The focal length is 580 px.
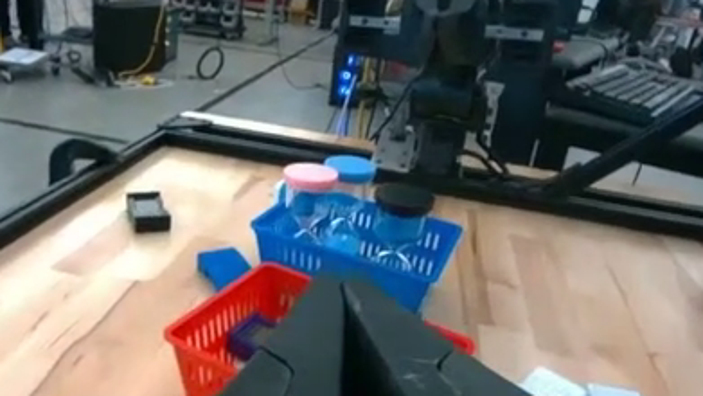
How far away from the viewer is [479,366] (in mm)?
71

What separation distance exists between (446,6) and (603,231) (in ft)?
1.145

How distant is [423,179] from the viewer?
0.745 meters

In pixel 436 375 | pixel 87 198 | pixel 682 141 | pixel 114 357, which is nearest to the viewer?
pixel 436 375

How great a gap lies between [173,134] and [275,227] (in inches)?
14.41

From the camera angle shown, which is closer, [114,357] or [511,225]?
[114,357]

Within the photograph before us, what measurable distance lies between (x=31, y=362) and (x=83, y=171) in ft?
0.985

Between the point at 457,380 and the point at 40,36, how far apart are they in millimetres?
4917

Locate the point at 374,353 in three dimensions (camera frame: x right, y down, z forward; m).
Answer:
(0.003, 0.020, 0.076)

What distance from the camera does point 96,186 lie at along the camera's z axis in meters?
0.607

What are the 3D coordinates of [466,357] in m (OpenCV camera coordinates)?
(0.014, 0.019, 0.073)

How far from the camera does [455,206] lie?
0.715 metres

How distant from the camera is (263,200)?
64.3 cm

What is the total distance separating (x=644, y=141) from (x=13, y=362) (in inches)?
26.64

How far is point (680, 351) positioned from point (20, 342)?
0.497m

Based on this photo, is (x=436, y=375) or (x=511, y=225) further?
(x=511, y=225)

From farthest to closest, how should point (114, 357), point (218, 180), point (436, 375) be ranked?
point (218, 180)
point (114, 357)
point (436, 375)

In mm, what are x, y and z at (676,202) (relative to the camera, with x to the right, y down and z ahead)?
(411, 6, 789)

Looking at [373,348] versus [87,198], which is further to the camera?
[87,198]

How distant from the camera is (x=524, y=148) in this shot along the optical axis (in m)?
1.045

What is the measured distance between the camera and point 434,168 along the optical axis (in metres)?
0.738

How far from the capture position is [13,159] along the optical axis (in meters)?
2.661

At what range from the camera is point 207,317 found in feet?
1.159
